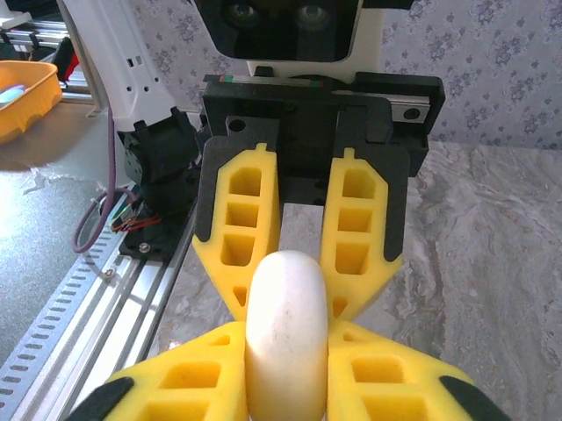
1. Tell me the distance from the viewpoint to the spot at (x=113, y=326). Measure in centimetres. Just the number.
37.3
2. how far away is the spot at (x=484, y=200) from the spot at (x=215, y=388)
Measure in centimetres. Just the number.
59.5
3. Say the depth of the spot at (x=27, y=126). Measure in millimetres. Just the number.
661
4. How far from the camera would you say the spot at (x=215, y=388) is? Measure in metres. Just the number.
0.061
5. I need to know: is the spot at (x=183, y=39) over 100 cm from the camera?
no
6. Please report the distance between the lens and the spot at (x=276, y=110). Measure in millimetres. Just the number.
132
